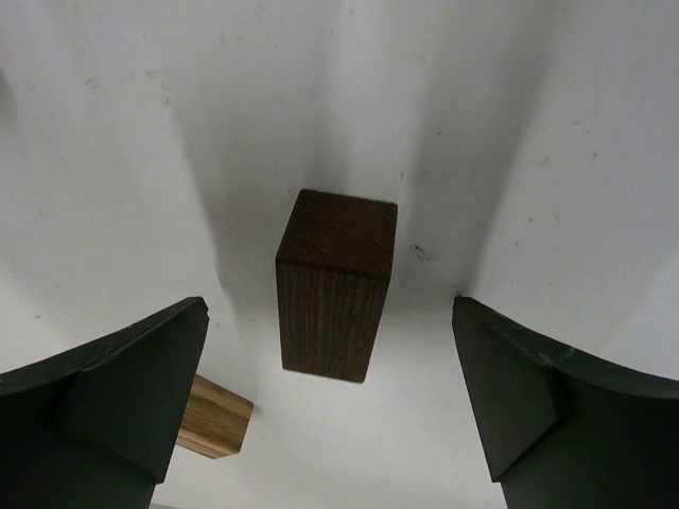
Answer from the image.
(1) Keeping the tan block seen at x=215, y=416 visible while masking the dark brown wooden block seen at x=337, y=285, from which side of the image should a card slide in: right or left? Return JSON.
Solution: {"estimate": "right"}
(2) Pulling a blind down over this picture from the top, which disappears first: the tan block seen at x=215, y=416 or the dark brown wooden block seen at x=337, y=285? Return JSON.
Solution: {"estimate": "the dark brown wooden block"}
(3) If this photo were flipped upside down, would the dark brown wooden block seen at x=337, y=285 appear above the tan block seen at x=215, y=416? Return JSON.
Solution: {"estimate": "no"}
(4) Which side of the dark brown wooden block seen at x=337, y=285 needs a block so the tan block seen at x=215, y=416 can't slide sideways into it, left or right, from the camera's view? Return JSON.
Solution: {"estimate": "left"}
